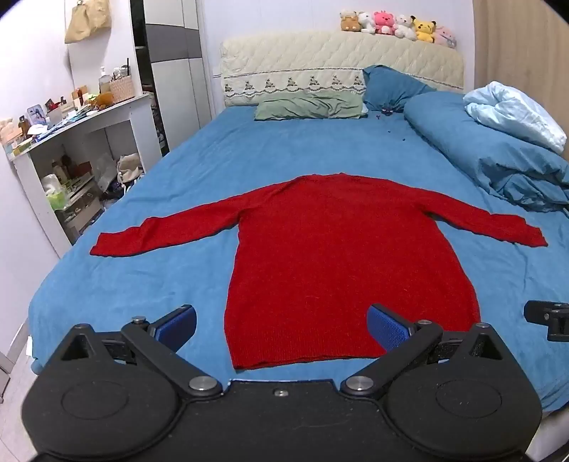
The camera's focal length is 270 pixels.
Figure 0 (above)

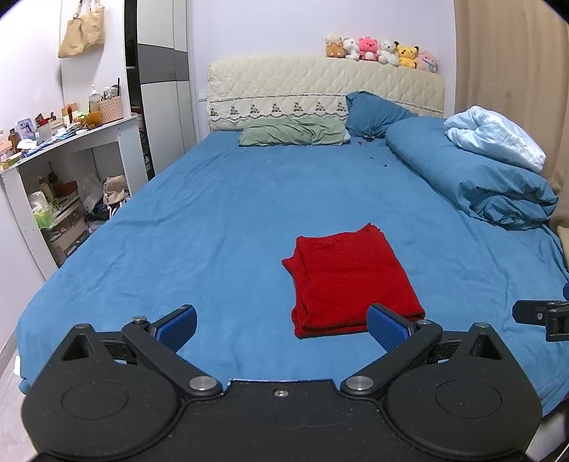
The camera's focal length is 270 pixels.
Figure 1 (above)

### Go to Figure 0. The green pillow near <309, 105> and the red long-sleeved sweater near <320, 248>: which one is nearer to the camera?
The red long-sleeved sweater is closer to the camera.

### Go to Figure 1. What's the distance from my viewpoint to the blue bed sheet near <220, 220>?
I'd say 71.2 cm.

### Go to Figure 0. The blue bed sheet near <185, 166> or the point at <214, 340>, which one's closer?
The closer one is the point at <214, 340>.

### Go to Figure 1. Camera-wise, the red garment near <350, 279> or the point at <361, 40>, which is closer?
The red garment near <350, 279>, it seems.

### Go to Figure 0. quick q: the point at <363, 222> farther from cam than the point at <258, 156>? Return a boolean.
False

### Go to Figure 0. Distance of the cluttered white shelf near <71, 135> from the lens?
Somewhere near 96.3 cm.

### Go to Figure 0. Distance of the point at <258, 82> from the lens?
Looks like 166.6 cm.

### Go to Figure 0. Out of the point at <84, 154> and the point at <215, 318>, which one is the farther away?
Probably the point at <84, 154>.

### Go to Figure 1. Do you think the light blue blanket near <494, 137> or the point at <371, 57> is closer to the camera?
The closer one is the light blue blanket near <494, 137>.

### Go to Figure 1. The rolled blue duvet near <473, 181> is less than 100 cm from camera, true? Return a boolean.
True

